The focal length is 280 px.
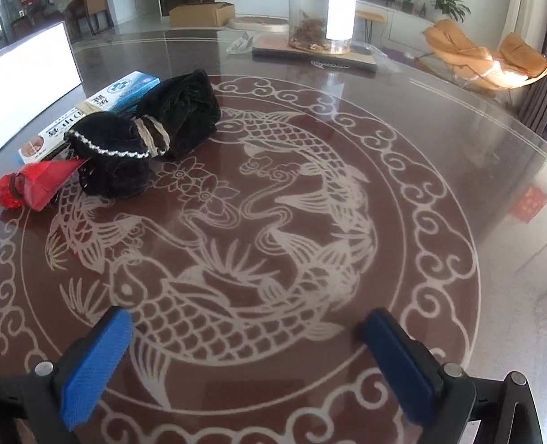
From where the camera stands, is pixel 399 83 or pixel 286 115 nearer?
pixel 286 115

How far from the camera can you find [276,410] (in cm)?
9.2

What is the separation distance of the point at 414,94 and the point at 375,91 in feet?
0.19

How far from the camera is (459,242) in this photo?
0.15m

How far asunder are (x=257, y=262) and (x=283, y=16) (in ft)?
9.44

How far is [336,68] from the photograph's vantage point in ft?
0.95

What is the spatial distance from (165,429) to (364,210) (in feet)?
0.50

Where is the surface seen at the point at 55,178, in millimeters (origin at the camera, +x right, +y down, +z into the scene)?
(-119, -25, 117)

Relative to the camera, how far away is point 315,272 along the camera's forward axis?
5.16 inches

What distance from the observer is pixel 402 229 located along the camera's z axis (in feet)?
0.49

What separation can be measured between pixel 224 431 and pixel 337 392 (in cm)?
4.8

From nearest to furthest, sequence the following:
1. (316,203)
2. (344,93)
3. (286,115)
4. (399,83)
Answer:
(316,203) < (286,115) < (344,93) < (399,83)

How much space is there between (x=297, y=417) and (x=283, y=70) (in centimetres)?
30.9

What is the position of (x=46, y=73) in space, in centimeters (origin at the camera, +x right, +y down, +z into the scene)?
(-27.9, -19.4, 22.2)

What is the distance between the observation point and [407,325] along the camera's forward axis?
11.5cm

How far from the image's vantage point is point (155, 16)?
2.87m

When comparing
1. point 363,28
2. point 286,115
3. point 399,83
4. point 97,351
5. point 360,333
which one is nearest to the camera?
point 97,351

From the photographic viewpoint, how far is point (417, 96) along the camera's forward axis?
267mm

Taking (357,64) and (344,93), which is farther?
(357,64)

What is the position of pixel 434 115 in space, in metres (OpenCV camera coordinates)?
(0.174, -0.113, 0.243)

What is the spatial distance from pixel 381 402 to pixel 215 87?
0.28m

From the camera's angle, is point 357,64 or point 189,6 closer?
point 357,64

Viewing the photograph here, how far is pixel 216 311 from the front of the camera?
117 mm
